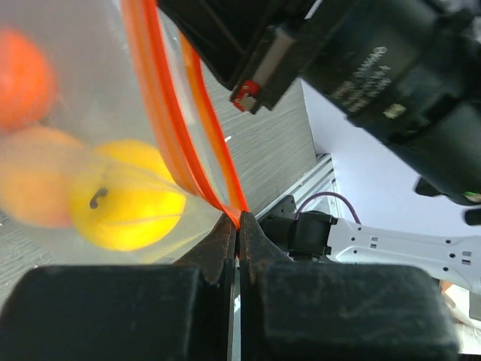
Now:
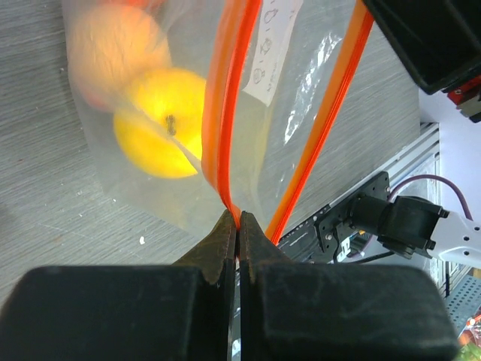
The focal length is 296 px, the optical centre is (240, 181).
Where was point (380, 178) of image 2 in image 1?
[287, 201]
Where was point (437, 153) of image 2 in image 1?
[334, 180]
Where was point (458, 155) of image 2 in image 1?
[349, 179]
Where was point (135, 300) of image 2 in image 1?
on the gripper
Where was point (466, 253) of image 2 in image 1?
[355, 251]
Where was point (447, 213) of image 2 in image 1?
[336, 220]
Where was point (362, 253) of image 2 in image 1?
hidden
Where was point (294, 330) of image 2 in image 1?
on the gripper
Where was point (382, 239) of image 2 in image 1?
[292, 254]
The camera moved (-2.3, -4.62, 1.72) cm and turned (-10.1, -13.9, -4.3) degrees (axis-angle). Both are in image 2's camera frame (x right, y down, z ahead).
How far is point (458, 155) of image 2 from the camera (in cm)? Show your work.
In image 1: (349, 179)
Lens distortion: small
With the camera's turn undone = (349, 179) rotated by (10.1, 13.9, 4.3) degrees = (445, 135)
Parallax in y = 135 - 155 = -20 px
Pixels from centre = 135 - 181 = -46 px
Depth = (focal length * move down - pixels from centre * move ahead) / parallax = (296 * (-4.62) - (-46) * 1.72) / (-20) = (-1367.52 - (-79.12)) / (-20) = -1288.4 / (-20) = 64.4 cm
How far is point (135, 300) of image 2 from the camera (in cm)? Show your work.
In image 1: it moves with the camera, so can't triangulate
Depth by eye ~ 3.2 cm
